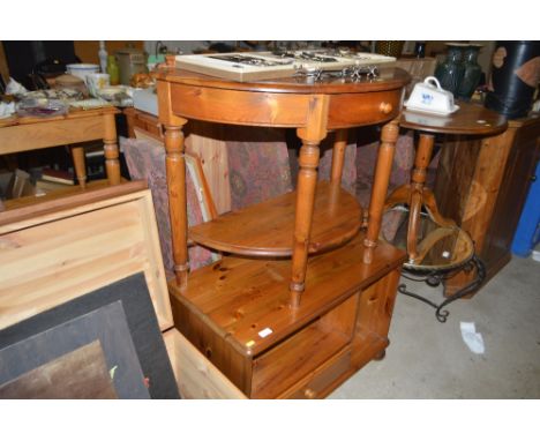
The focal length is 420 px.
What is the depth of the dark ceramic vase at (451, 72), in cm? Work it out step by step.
Opposite edges: (460, 43), (445, 89)
Actual size ≈ 22.3 cm
Size in the image = sqrt((460 - 445)^2 + (89 - 43)^2) = 48 px
Distance from the camera = focal length * actual size / size in the image = 420 * 22.3 / 48 = 195.1 cm
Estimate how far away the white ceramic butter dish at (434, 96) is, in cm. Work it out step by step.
Opposite edges: (404, 106), (458, 106)
Actual size ≈ 22.2 cm
Size in the image = 458 - 404 = 54 px
Distance from the camera = focal length * actual size / size in the image = 420 * 22.2 / 54 = 172.7 cm
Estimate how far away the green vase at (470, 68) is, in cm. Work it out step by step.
Opposite edges: (477, 44), (466, 99)
Actual size ≈ 26.3 cm
Size in the image = sqrt((477 - 466)^2 + (99 - 44)^2) = 56 px
Distance from the camera = focal length * actual size / size in the image = 420 * 26.3 / 56 = 197.2 cm
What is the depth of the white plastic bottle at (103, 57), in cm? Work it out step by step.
Opposite edges: (101, 40), (104, 73)
Actual size ≈ 18.4 cm
Size in the image = sqrt((104 - 101)^2 + (73 - 40)^2) = 33 px
Distance from the camera = focal length * actual size / size in the image = 420 * 18.4 / 33 = 234.2 cm
